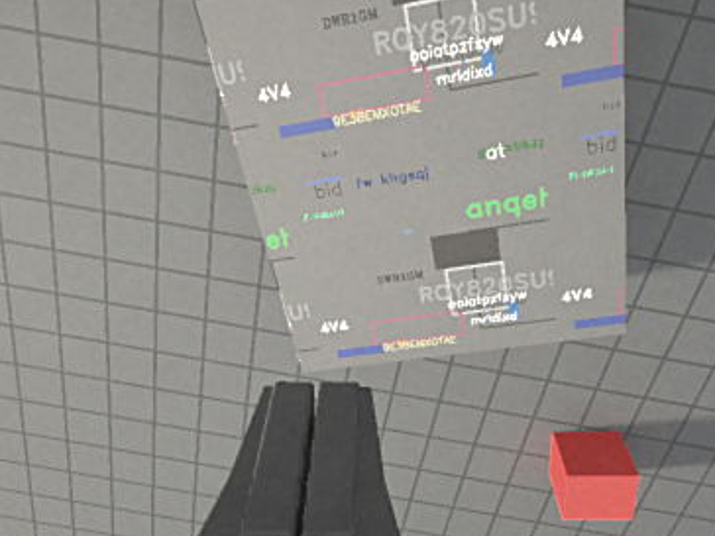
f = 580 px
If I'm looking through this camera, how far away is the block located at column 594, row 476? A rough figure will do. Tell me briefly.
Depth: 10 inches.
How far off is the book located at column 419, row 91 from whoever took this picture? A rough figure will do. Tell me briefly.
It's about 7 inches away.
What distance is there between the block located at column 594, row 476 and the book located at column 419, row 91? A rough figure will do. Tell me briefly.
It's about 7 inches.
Give me the depth of the spot at pixel column 372, row 160. A rough figure will do. Tell me briefly.
About 7 inches from the camera.
is the spot at pixel column 283, row 254 more distant from the lens than the spot at pixel column 138, row 317
Reply YES or NO.
NO
